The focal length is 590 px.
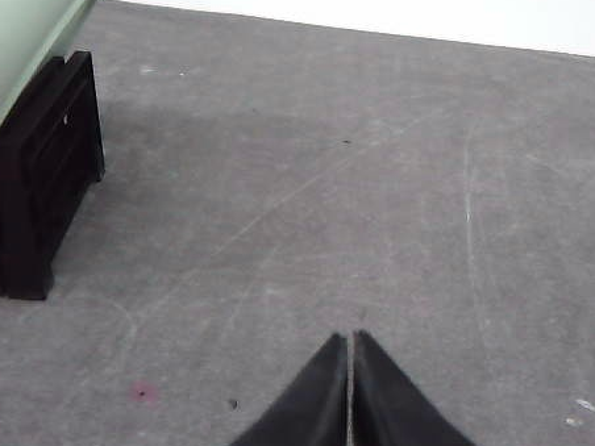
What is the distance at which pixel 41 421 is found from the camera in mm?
239

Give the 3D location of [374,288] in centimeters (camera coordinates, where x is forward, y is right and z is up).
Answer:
(31.7, 4.1, -3.5)

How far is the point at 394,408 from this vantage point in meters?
0.090

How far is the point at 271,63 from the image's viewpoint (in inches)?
22.86

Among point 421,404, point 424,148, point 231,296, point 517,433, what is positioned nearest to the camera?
point 421,404

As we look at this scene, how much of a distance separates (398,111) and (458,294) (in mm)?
239

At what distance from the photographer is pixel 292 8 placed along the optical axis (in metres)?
0.677

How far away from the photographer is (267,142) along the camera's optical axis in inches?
17.42

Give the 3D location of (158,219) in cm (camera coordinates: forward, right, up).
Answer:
(35.4, -8.0, 0.2)

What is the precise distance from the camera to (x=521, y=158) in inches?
18.14

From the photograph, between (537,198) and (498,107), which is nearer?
(537,198)

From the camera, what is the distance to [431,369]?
27.4 centimetres

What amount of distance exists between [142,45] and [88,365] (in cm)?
39.5

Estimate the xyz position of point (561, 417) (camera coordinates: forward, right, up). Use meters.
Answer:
(0.256, 0.116, -0.086)

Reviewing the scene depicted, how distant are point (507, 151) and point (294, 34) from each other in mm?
301

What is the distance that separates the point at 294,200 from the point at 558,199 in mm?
192

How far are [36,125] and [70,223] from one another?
89 mm

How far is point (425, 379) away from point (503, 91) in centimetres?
40.4

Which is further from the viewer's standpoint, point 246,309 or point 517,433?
point 246,309

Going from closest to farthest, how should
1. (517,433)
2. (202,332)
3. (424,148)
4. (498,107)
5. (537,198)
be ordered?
(517,433)
(202,332)
(537,198)
(424,148)
(498,107)

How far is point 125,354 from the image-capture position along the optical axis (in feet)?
0.882

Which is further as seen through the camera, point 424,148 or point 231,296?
point 424,148

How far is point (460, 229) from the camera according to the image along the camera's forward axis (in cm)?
37.1
